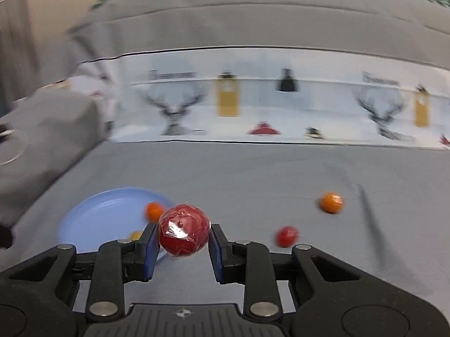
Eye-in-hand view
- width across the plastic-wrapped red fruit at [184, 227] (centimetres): 2.7
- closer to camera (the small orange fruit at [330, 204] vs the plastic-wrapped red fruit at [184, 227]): plastic-wrapped red fruit
